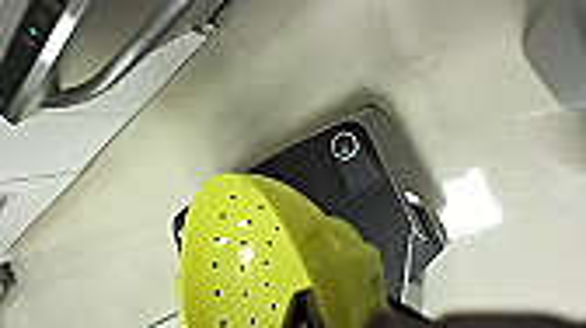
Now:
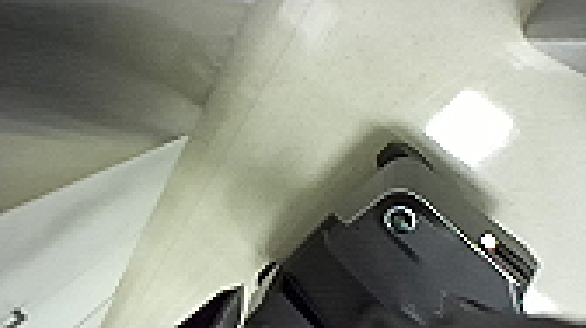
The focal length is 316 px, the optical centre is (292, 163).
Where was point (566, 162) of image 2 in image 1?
[516, 182]
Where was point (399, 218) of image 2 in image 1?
[344, 143]
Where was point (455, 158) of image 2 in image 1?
[422, 145]
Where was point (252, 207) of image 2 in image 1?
[231, 132]
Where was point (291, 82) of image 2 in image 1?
[312, 26]
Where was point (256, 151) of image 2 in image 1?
[256, 80]
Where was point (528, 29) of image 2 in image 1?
[528, 47]
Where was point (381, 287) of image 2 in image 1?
hidden
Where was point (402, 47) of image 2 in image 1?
[418, 27]
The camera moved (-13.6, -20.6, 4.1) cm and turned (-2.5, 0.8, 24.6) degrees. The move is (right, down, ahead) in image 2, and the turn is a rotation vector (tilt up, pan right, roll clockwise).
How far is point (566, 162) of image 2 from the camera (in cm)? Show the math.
Same point in image 1: (516, 182)
Lens distortion: small
With the camera's turn undone = (516, 182) rotated by (2.5, -0.8, -24.6) degrees = (495, 75)
Disparity in y = 75 − 162 = -87 px
Pixels from centre = 75 − 163 = -88 px
Depth = (focal length × move down − pixels from centre × move ahead) / disparity = (316 × (-20.6) − (-88) × 4.1) / (-87) = (-6509.6 − (-360.8)) / (-87) = -6148.8 / (-87) = 70.7 cm
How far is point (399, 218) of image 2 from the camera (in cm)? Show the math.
Same point in image 1: (344, 143)
Lens distortion: small
With the camera's turn undone = (344, 143) rotated by (2.5, -0.8, -24.6) degrees = (324, 111)
Disparity in y = 111 − 218 = -107 px
Pixels from centre = 111 − 163 = -52 px
Depth = (focal length × move down − pixels from centre × move ahead) / disparity = (316 × (-20.6) − (-52) × 4.1) / (-107) = (-6509.6 − (-213.2)) / (-107) = -6296.4 / (-107) = 58.8 cm
